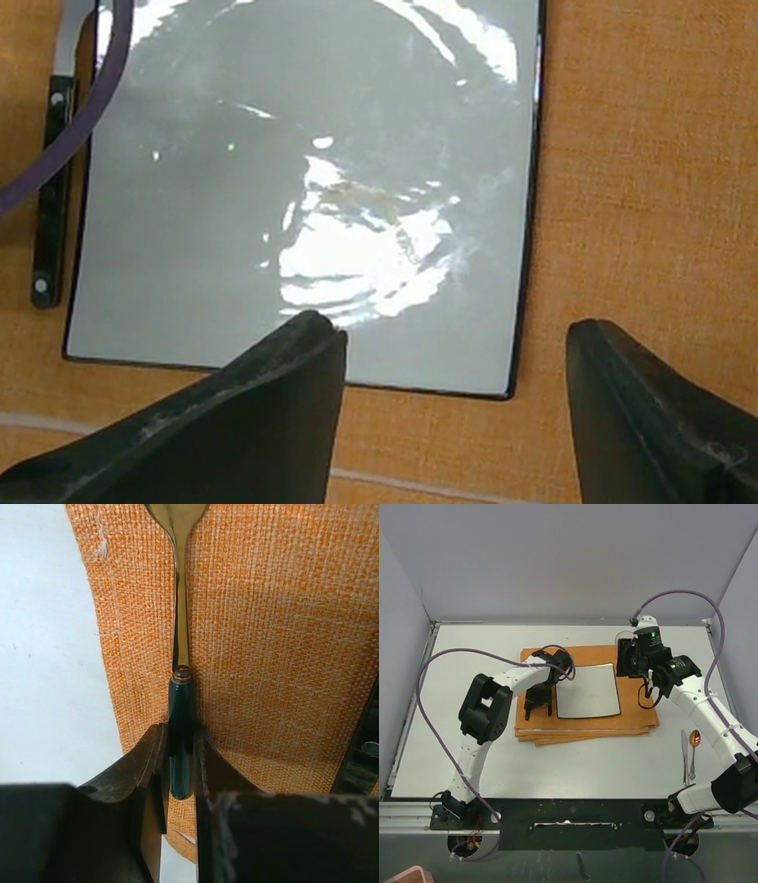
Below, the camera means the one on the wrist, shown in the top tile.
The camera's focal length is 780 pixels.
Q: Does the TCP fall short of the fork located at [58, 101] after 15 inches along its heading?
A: no
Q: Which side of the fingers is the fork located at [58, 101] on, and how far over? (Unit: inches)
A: left 7.8 inches
